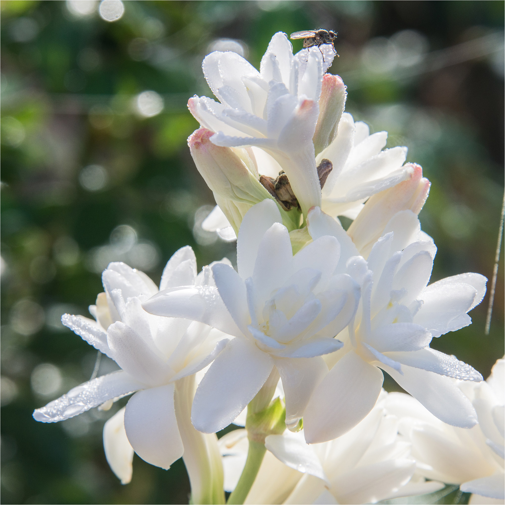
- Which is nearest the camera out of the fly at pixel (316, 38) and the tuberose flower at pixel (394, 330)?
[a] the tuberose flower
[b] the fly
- [a]
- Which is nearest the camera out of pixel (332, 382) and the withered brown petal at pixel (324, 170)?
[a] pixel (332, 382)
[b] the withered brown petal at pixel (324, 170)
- [a]
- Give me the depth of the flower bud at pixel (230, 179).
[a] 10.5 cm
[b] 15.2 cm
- [b]
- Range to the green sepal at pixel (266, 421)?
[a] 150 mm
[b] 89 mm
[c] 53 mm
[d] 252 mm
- [a]
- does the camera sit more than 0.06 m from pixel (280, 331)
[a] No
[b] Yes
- [b]
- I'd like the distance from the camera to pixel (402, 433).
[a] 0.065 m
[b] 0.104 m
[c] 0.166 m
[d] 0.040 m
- [c]
